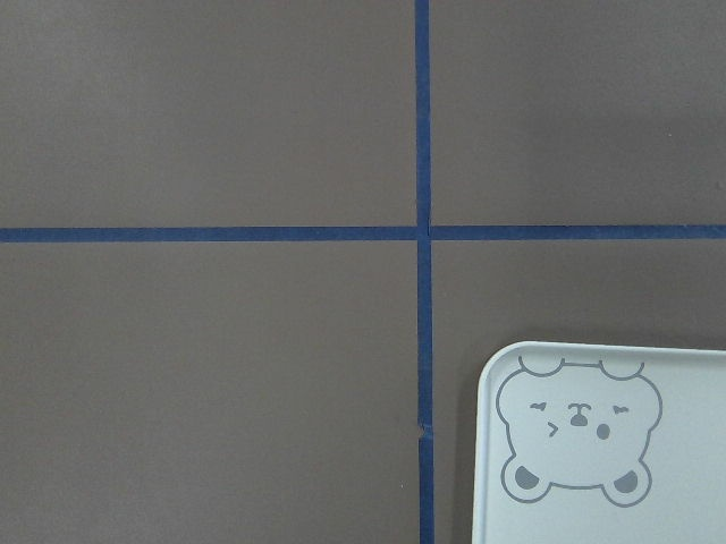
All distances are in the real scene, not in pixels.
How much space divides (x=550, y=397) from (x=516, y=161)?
165 mm

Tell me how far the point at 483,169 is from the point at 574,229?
0.076m

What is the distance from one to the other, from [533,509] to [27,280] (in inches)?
15.09

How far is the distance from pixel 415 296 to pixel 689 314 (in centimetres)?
19.1

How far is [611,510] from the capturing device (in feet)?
1.177

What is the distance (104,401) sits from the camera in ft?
1.196

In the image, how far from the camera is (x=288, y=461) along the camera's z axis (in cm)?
36.3

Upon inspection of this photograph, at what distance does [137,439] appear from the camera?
14.32 inches

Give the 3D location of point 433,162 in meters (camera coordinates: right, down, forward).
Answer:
(0.049, -0.079, 0.370)

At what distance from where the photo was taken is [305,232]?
36.8 centimetres

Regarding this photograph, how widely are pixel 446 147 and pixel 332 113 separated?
0.083 meters

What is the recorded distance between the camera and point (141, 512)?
36.2 cm

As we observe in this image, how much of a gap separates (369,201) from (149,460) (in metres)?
0.235

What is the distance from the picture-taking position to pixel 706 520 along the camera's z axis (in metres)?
0.358

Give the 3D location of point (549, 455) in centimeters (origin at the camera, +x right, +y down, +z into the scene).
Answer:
(12.7, 12.3, 36.0)

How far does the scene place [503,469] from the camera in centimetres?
36.0

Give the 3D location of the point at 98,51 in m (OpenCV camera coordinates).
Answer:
(-0.188, -0.159, 0.372)

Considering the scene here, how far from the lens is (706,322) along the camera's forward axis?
366 millimetres
